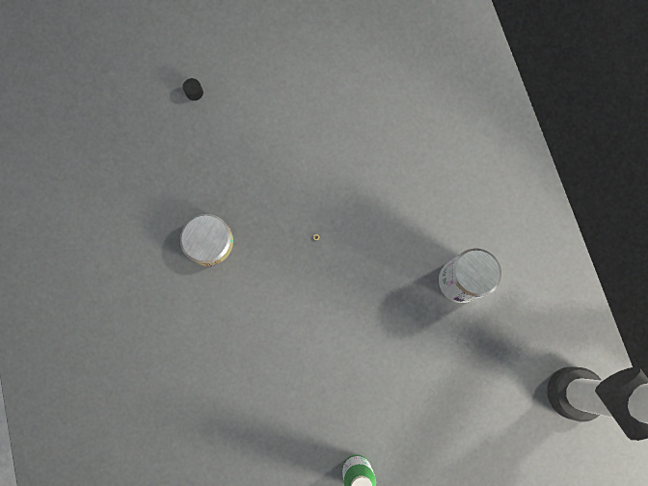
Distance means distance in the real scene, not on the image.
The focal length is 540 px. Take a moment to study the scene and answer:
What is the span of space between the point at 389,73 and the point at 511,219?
34.5 centimetres

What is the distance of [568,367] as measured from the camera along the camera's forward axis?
2.864 ft

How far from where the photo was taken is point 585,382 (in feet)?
2.664

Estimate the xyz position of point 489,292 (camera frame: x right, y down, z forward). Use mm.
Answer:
(247, 74, 809)

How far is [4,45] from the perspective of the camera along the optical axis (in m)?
1.010

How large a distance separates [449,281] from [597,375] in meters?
0.283

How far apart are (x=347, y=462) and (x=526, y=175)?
1.883ft

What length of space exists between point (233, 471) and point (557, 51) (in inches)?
45.90

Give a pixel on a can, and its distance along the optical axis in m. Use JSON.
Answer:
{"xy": [206, 239], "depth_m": 0.900}

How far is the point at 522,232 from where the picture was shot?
937mm

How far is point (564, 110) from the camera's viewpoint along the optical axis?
133.5 cm

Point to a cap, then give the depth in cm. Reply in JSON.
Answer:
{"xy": [193, 89], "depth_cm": 96.6}

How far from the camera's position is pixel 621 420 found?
0.696 meters

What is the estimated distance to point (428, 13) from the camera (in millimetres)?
1021

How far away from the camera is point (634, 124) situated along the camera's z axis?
1.101 metres

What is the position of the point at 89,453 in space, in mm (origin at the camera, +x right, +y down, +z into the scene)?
(-378, 339, 867)
